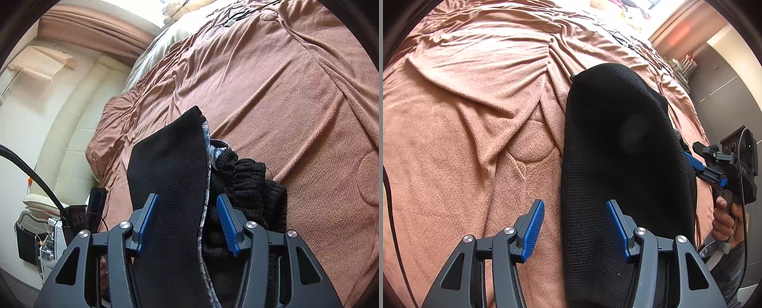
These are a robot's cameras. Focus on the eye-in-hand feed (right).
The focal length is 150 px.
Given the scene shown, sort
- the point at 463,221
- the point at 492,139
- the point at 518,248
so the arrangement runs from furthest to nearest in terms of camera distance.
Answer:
the point at 492,139
the point at 463,221
the point at 518,248

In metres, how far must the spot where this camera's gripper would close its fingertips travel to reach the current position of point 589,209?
0.017

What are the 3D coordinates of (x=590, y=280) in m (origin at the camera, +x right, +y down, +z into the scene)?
(0.015, 0.105, 0.100)

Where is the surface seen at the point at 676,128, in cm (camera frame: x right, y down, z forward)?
(30.4, -10.4, 34.0)

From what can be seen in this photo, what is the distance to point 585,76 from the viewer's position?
0.144 m

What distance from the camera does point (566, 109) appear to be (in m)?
0.169

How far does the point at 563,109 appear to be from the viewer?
0.182 m

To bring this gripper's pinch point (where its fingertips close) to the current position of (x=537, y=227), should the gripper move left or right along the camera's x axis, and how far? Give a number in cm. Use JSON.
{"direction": "left", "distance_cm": 2.5}

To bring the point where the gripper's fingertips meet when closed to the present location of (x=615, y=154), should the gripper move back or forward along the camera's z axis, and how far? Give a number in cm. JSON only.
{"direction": "forward", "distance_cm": 2.2}

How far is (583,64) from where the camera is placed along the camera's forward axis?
0.255 metres

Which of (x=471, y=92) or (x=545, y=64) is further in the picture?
(x=545, y=64)

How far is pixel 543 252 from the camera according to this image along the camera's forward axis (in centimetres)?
11.6

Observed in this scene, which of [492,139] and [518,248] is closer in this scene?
[518,248]

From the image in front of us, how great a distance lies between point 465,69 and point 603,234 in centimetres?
29.2

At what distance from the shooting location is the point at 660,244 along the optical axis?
6.4 centimetres

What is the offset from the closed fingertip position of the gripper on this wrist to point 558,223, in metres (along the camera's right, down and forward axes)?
(-0.014, 0.023, 0.003)

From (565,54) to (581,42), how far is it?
0.098 meters

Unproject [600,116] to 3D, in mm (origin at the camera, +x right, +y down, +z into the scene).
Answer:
(30, -52, 151)

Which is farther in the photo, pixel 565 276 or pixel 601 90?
pixel 601 90

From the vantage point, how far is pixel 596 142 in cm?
15.4

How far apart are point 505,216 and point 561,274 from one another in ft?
0.257

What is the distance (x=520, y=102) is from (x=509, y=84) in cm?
3.8

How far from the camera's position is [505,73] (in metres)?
0.170

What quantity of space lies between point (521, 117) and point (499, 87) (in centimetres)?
6.6

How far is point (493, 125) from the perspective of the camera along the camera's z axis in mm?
134

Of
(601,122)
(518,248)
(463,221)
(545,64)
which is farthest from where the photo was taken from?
(545,64)

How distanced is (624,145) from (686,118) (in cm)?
53.7
